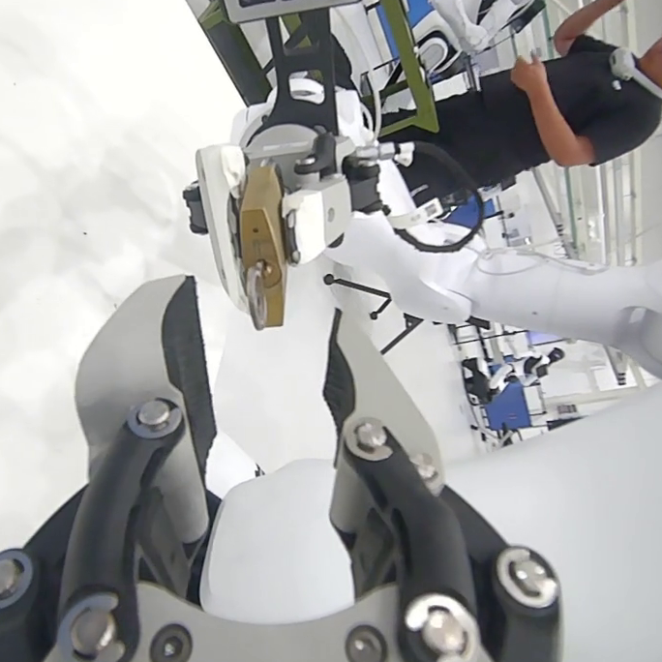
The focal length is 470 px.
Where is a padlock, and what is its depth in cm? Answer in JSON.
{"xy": [260, 232], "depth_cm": 13.9}
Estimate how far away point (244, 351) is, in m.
1.73
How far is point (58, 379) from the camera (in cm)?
31.3
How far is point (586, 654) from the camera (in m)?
0.29
